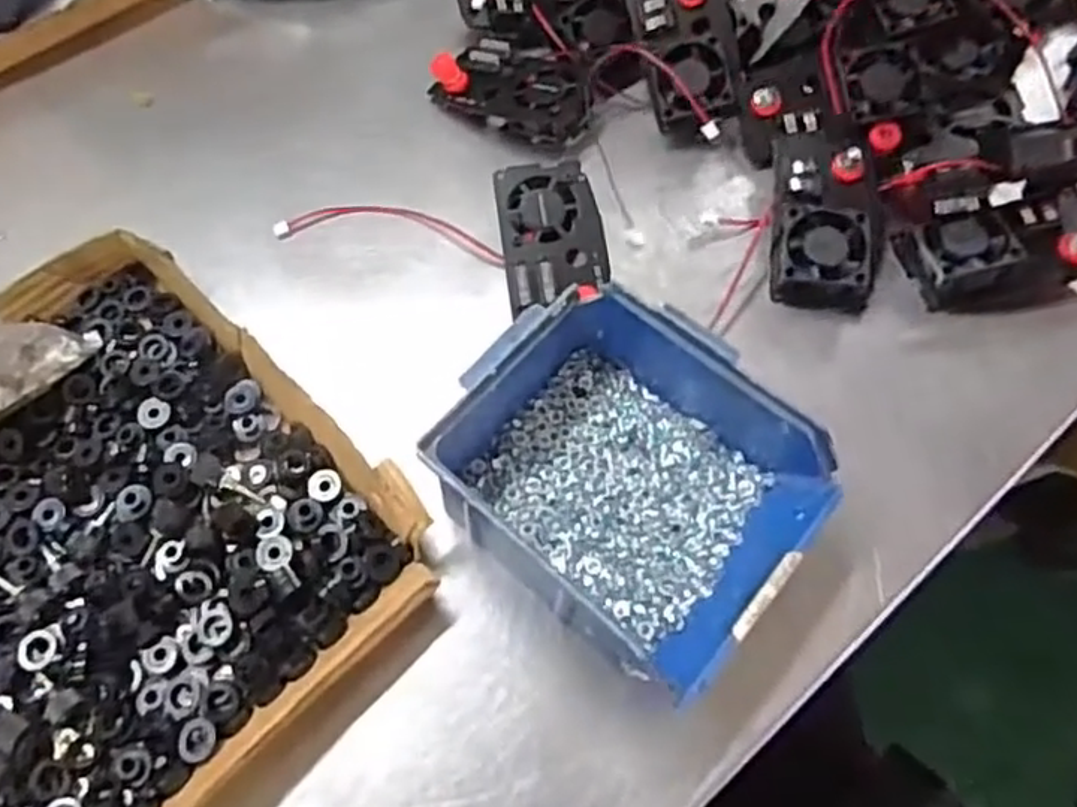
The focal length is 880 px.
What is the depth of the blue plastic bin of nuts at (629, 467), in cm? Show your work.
Opposite edges: (477, 360), (773, 597)
Physical span ≈ 16.5 cm
Span in pixels = √((773 - 477)² + (597 - 360)²) = 379 px
Depth = focal length × physical span / span in pixels = 880 × 16.5 / 379 = 38.3 cm
